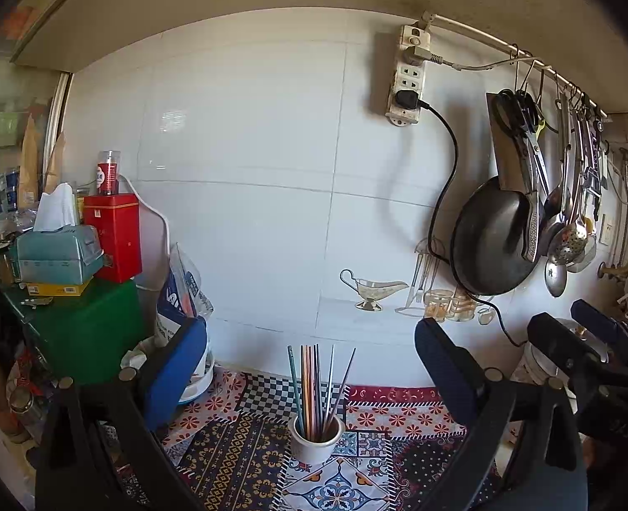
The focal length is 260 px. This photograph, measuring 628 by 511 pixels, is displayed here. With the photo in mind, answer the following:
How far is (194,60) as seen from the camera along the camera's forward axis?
377mm

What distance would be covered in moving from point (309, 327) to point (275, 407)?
0.21m

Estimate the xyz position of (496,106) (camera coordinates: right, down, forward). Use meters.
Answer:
(0.308, -0.246, 0.291)

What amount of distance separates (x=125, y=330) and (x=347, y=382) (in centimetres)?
52.6

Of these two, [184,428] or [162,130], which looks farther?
[162,130]

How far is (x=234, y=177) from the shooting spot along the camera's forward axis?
17.46 inches

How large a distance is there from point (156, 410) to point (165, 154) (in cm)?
52.5

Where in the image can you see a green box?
(85, 329)

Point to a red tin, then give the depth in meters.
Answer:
(117,233), 0.416 meters

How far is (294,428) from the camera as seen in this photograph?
0.37 metres

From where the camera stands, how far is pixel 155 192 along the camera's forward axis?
1.528ft

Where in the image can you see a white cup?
(316, 442)

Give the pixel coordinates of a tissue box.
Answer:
(56, 254)

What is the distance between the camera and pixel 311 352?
440 millimetres

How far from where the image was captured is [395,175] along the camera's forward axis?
1.362 ft

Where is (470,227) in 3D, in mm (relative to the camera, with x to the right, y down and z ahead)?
(261, -44, 368)

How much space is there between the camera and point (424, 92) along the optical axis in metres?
0.36

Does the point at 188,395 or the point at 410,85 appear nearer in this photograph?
the point at 410,85

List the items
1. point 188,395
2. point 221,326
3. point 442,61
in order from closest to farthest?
point 442,61 < point 188,395 < point 221,326

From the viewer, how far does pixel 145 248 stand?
50.5 cm

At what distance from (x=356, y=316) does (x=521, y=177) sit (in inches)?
16.06

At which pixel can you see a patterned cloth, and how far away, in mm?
(243, 463), 347 mm
